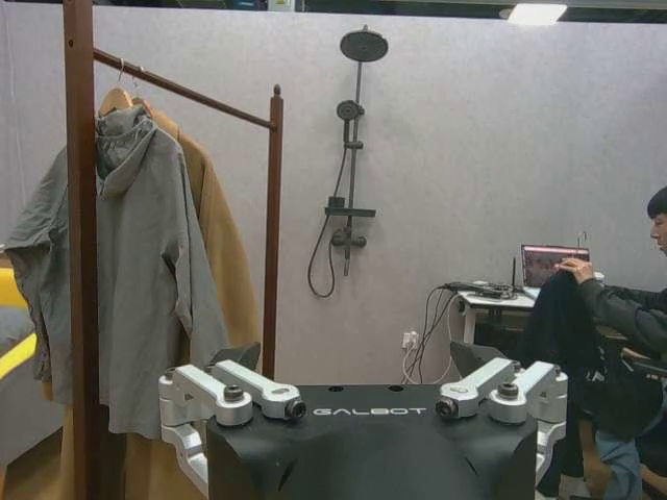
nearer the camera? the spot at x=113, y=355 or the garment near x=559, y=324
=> the spot at x=113, y=355
